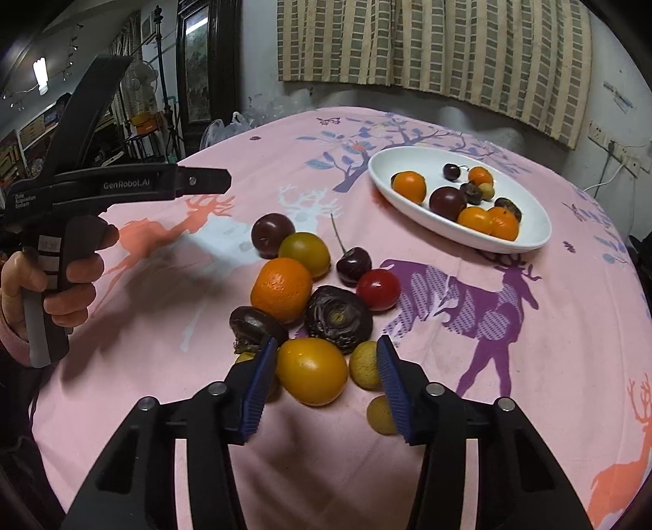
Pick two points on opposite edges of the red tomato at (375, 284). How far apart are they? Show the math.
Actual size ≈ 3.1 cm
Edges: (366, 273), (394, 306)
Size in the image = √((394 − 366)² + (306 − 273)²) = 43 px
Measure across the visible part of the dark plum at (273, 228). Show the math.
Actual size ≈ 4.0 cm
Edges: (257, 252), (283, 214)
Size in the image = √((283 − 257)² + (252 − 214)²) = 46 px
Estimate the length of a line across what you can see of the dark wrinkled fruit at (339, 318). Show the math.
Actual size ≈ 4.5 cm
Edges: (308, 303), (371, 334)
Size in the image = √((371 − 308)² + (334 − 303)²) = 70 px
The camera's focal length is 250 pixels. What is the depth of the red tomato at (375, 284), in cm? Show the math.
Distance from the camera = focal length × actual size / size in the image = 250 × 3.1 / 43 = 18.0 cm
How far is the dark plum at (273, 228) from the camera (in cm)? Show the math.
Distance from the camera = focal length × actual size / size in the image = 250 × 4.0 / 46 = 21.7 cm
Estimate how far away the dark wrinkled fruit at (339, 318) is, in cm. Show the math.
Distance from the camera = focal length × actual size / size in the image = 250 × 4.5 / 70 = 16.1 cm
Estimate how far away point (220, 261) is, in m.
0.219
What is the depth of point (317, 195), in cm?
29.7
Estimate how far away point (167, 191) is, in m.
0.106
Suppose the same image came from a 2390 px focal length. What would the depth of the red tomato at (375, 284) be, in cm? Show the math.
Distance from the camera = focal length × actual size / size in the image = 2390 × 3.1 / 43 = 172.3 cm
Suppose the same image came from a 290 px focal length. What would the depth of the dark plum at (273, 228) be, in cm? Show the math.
Distance from the camera = focal length × actual size / size in the image = 290 × 4.0 / 46 = 25.2 cm
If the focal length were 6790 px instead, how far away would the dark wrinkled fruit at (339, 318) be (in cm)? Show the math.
Distance from the camera = focal length × actual size / size in the image = 6790 × 4.5 / 70 = 436.5 cm
